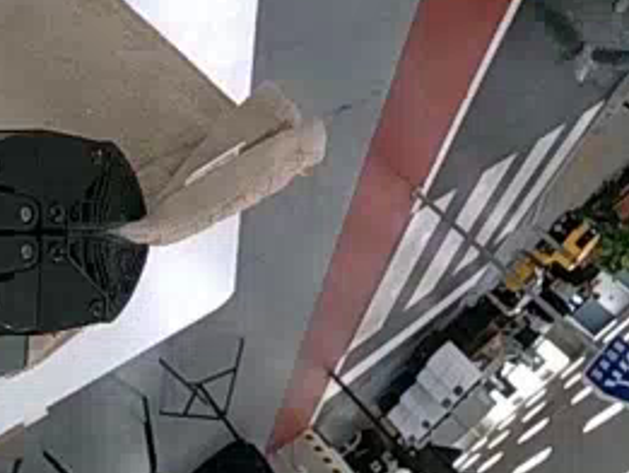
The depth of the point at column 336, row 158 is 2586 mm.
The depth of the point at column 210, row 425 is 4140 mm.
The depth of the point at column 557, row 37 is 3551 mm.
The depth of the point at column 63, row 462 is 2830 mm.
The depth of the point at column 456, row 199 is 4547 mm.
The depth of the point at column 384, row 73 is 2355 mm.
